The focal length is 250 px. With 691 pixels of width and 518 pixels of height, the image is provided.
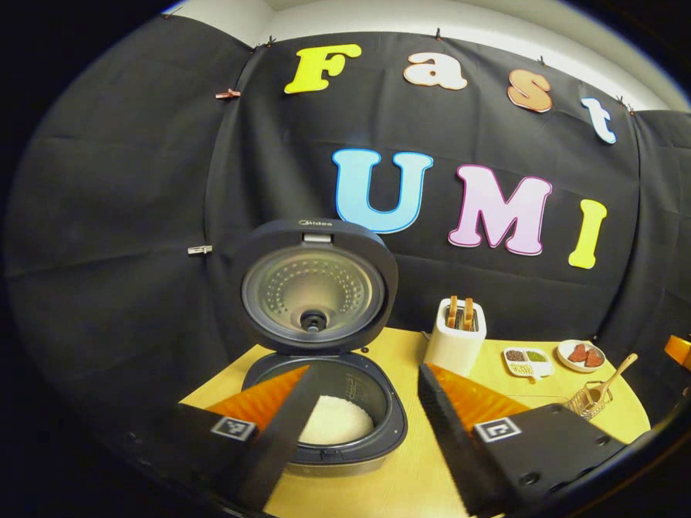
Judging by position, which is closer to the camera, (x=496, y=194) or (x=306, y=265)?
(x=306, y=265)

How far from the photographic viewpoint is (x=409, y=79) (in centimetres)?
63.3

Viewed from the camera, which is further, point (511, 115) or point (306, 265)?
point (511, 115)

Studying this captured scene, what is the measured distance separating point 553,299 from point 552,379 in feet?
1.24

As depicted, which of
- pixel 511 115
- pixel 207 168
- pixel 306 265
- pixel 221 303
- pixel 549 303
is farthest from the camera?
pixel 221 303

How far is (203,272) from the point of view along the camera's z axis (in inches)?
34.30

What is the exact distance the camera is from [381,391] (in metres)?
0.32

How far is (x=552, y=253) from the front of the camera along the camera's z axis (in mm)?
637

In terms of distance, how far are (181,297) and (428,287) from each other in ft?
2.96

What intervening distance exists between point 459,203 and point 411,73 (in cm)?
58.6

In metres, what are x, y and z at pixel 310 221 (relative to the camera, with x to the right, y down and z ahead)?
(-0.042, -0.052, 0.293)

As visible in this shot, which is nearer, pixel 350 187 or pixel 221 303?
pixel 350 187

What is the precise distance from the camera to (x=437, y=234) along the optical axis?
0.74 meters

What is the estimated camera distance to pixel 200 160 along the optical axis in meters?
0.75

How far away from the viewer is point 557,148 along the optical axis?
53.0 centimetres

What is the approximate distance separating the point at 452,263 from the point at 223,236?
0.86 m

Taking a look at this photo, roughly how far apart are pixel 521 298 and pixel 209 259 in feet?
3.91

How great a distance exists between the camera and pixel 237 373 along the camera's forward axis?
515mm

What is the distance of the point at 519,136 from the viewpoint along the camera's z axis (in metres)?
0.57

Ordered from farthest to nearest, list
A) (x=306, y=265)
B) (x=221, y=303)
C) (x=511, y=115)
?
(x=221, y=303) → (x=511, y=115) → (x=306, y=265)

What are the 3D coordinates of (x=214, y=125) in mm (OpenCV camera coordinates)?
(-544, -596, 744)

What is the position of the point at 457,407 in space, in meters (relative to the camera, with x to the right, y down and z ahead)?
(0.046, 0.074, 0.081)

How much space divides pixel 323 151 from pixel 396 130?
26.6cm
